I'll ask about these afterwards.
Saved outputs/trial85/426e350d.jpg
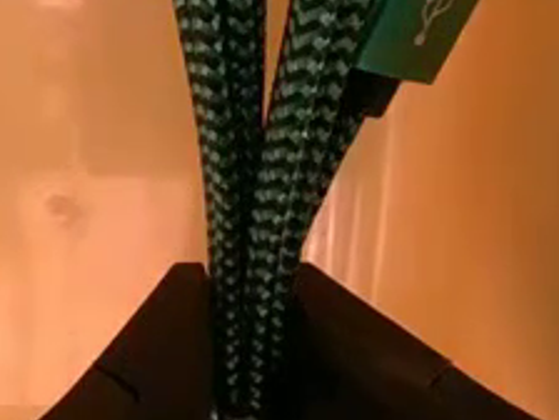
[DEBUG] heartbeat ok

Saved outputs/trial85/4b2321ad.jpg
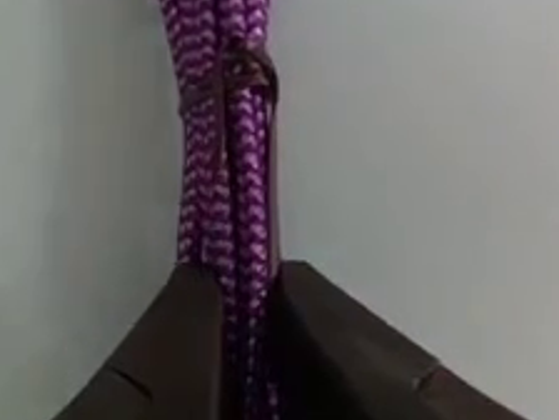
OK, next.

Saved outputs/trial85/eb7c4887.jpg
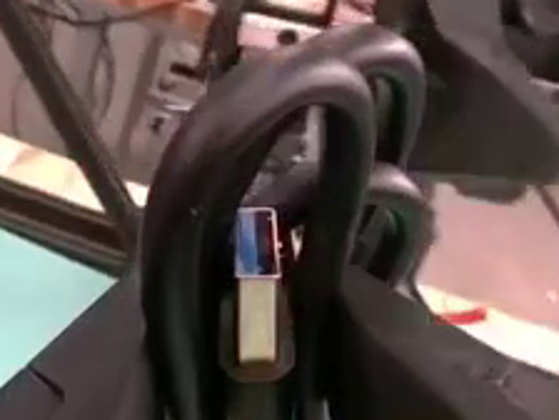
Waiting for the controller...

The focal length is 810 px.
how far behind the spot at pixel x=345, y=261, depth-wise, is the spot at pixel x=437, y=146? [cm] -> roughly 11.7cm
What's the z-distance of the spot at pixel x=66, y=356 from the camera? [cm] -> roughly 7.6cm
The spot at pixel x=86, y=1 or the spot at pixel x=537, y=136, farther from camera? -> the spot at pixel x=86, y=1
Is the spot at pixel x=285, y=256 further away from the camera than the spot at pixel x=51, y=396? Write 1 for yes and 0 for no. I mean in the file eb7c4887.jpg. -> 1
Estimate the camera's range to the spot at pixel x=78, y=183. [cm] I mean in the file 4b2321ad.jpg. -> roughly 12.3cm
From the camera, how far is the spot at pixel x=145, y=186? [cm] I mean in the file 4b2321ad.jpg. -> roughly 12.5cm
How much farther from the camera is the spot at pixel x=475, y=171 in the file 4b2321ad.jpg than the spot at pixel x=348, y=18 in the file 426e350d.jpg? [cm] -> 5.3cm
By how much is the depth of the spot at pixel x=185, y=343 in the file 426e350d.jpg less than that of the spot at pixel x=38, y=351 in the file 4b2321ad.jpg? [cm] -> 4.2cm
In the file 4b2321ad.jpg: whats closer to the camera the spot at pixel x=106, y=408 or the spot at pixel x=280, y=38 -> the spot at pixel x=106, y=408
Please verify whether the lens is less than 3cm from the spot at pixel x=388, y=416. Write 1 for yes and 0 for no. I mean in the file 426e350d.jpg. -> 0
